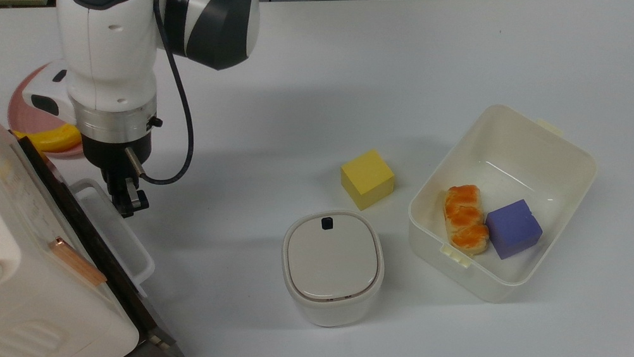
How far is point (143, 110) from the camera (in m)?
0.590
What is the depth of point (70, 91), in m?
0.563
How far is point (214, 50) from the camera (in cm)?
59.2
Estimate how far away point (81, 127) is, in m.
0.591
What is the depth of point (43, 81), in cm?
59.2
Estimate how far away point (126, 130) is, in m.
0.593
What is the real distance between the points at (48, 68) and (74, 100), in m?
0.077
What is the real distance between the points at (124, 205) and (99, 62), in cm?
21.8
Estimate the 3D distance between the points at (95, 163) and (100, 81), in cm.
14.0
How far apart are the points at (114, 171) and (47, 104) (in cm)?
9.8
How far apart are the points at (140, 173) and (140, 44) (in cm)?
21.7
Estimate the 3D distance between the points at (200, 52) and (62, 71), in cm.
14.9
